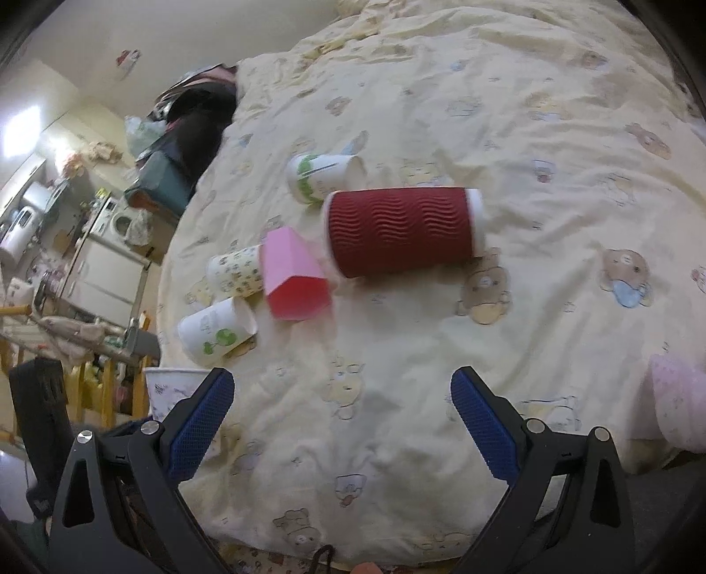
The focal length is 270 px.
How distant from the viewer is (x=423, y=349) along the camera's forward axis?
207 millimetres

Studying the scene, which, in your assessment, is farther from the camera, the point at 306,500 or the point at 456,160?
the point at 456,160

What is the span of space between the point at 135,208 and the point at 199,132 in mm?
415

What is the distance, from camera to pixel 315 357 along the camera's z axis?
257mm

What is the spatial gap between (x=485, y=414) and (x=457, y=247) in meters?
0.146

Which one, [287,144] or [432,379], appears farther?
[287,144]

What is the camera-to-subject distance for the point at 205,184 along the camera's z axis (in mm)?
551

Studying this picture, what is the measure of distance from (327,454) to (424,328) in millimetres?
136

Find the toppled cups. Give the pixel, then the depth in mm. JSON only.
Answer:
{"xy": [399, 232], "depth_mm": 202}

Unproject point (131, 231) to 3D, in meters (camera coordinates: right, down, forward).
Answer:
(-0.799, -0.238, 0.781)

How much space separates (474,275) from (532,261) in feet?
0.177

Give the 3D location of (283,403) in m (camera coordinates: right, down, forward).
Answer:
(-0.057, 0.108, 0.249)

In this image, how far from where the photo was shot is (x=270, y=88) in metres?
0.707

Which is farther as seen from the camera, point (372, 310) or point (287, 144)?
point (287, 144)

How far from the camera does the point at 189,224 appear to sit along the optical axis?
0.486 meters

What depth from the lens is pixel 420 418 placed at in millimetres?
179

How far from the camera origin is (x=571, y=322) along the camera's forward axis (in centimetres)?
14.4

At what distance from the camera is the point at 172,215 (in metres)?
0.587
